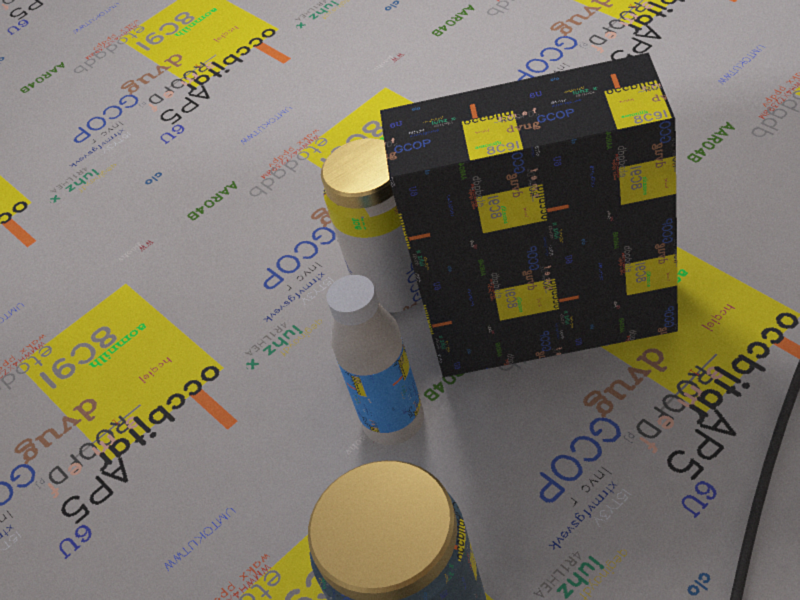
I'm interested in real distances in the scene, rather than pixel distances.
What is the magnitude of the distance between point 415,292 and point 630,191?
20.9 cm

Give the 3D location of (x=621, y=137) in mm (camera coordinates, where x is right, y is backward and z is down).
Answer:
(128, -666, -94)

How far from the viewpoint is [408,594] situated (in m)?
0.60

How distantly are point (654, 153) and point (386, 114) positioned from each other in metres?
0.16

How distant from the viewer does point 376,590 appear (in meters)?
0.59

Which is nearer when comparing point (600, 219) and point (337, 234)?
point (600, 219)

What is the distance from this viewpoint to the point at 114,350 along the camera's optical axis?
2.945 feet

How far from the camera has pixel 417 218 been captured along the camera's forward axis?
69.8 cm

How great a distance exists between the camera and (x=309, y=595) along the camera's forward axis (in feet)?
2.39

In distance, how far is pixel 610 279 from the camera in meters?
0.76

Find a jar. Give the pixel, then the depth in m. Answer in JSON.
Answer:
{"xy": [369, 222], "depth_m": 0.788}

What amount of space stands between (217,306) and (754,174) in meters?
0.43

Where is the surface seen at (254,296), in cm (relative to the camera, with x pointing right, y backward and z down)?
(-11.5, -90.7, -0.3)

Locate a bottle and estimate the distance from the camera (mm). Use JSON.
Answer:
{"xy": [373, 362], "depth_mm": 722}

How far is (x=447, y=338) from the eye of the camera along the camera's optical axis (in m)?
0.79

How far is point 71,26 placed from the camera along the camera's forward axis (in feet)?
3.97

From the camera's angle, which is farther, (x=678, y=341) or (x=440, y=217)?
(x=678, y=341)

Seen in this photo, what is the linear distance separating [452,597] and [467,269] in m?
0.21

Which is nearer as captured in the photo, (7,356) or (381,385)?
(381,385)
